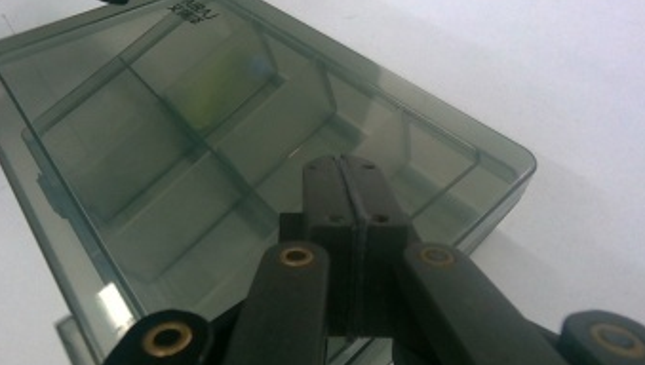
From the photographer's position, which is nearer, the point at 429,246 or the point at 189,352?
the point at 189,352

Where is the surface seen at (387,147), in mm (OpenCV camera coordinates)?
(27, -15, 175)

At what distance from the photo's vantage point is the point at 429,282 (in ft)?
0.216

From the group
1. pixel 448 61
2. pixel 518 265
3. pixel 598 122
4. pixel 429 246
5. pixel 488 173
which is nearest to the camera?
pixel 429 246

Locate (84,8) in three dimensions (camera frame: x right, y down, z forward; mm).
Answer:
(-194, -142, 322)

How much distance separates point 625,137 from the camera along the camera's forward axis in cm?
18.1

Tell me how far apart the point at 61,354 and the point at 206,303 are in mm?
74

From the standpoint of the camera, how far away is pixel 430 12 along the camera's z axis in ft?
0.787

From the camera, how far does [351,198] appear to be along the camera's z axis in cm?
8.7

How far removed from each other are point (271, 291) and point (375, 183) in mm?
42

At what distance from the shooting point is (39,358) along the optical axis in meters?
0.188

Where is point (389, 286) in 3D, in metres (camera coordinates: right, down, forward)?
(0.012, 0.020, 0.079)

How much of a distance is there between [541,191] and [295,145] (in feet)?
0.369

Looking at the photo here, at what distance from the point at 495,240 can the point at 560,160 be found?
47mm

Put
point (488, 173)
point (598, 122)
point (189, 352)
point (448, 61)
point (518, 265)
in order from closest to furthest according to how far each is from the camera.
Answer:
point (189, 352) → point (488, 173) → point (518, 265) → point (598, 122) → point (448, 61)

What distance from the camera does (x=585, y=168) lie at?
17.8 centimetres

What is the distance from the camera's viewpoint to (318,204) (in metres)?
0.085

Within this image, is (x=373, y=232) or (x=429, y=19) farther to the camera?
(x=429, y=19)

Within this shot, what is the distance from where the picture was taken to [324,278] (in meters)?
0.066

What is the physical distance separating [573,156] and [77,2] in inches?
14.62

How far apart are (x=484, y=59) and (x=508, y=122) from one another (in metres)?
0.041

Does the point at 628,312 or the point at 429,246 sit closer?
the point at 429,246

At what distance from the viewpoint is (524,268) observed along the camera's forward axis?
16.5cm
